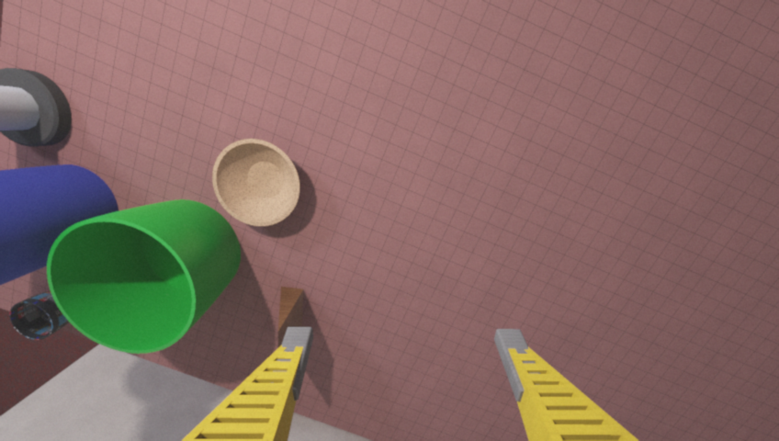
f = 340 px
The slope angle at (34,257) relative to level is 89 degrees.
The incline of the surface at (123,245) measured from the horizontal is 84 degrees.
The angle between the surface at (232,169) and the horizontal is 47 degrees.
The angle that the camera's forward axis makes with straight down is 16 degrees.
